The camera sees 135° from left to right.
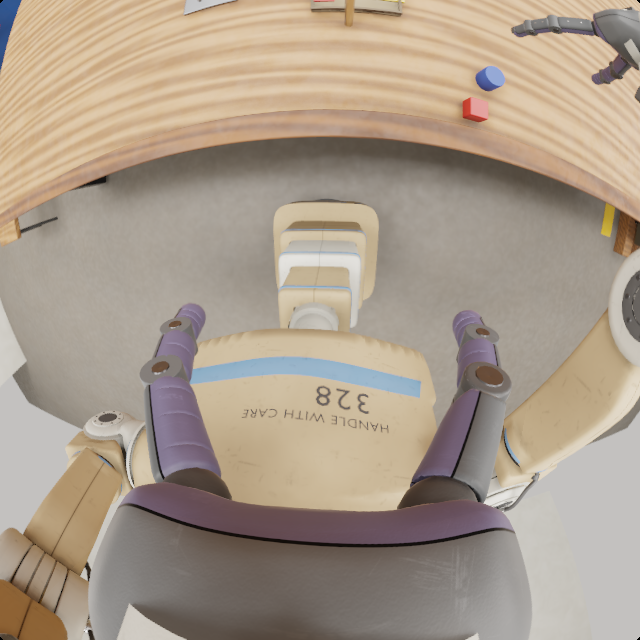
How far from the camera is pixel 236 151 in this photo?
4.027 ft

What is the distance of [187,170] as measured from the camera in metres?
1.276

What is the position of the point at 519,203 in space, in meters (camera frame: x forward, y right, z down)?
(1.226, 1.209, -0.706)

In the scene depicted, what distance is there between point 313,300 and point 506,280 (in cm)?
149.7

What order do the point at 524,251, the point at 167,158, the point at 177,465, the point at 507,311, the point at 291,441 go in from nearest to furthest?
the point at 177,465 < the point at 291,441 < the point at 167,158 < the point at 524,251 < the point at 507,311

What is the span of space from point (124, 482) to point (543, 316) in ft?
7.771

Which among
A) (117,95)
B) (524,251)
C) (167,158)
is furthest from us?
(524,251)

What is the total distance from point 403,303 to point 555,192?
4.341 ft

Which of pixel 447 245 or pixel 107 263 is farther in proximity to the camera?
pixel 107 263

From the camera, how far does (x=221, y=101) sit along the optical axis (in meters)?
0.483

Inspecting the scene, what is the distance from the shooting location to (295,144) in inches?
47.44

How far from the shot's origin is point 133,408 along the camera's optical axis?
2382mm

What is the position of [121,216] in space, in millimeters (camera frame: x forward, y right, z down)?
(1406, -1350, -704)

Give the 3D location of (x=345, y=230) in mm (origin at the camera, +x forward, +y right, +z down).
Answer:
(982, 96, -337)

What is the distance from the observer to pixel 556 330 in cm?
161.3

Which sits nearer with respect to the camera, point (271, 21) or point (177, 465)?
point (177, 465)

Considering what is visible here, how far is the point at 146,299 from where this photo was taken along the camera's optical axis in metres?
1.707

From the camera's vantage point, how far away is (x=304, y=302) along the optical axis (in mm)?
659

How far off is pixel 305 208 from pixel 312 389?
1.054m

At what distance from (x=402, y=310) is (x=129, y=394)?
270.8cm

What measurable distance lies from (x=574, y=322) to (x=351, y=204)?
6.886 ft

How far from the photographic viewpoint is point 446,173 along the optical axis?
1.213 metres

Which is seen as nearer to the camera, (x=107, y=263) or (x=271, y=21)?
(x=271, y=21)
